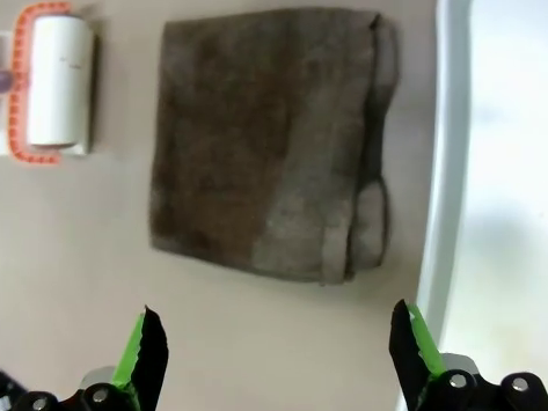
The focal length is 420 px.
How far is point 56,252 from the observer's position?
15.15 inches

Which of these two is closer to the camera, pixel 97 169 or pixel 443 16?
pixel 443 16

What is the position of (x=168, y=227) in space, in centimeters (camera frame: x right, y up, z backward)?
(-7.5, -1.6, -29.6)

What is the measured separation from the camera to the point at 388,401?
256mm

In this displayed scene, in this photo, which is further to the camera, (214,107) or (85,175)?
(85,175)

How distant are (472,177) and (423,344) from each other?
137 millimetres

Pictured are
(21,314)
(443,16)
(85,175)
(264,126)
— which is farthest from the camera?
(21,314)

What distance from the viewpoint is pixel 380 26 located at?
0.21 metres

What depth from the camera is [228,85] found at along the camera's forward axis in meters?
0.27

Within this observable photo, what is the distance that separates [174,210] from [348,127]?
0.453 feet

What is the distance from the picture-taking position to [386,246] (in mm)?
244

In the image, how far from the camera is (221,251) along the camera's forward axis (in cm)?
28.0

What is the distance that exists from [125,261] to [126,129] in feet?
0.36

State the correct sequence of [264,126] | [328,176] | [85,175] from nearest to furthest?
1. [328,176]
2. [264,126]
3. [85,175]

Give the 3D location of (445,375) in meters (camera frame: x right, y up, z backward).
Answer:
(0.042, -0.042, -0.093)

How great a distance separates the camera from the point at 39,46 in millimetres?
281

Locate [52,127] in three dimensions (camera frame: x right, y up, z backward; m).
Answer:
(-0.171, 0.059, -0.293)

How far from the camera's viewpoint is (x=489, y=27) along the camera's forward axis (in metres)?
0.20

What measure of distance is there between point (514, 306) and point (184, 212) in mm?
222

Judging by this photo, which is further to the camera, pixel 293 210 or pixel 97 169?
pixel 97 169

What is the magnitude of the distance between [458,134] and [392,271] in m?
0.09

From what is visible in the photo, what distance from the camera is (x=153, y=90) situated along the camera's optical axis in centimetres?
30.3

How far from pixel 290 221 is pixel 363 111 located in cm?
7.7
